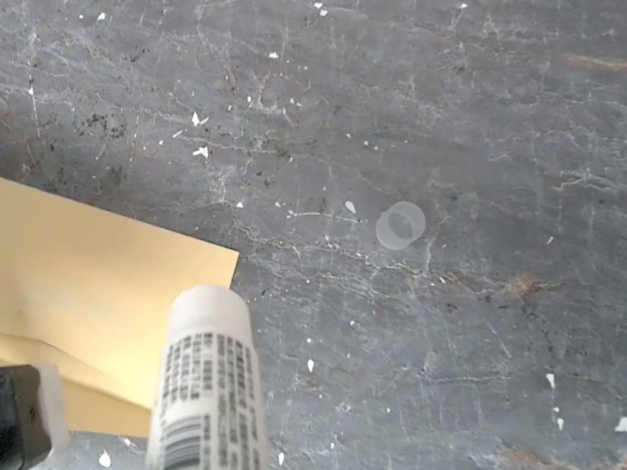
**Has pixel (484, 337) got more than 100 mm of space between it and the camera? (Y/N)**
Y

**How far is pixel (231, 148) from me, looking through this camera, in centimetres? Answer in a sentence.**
From the viewpoint of this photo, pixel (231, 148) is 36.5 cm away.

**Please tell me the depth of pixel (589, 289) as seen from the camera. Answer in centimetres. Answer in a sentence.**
Pixel (589, 289) is at a depth of 38.5 cm.

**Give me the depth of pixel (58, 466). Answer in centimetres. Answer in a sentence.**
The camera is separated from pixel (58, 466) by 30.3 cm.

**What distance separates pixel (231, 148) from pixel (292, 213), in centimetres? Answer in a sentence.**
The distance from pixel (231, 148) to pixel (292, 213) is 6.2 cm.

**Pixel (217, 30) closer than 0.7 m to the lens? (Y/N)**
Y

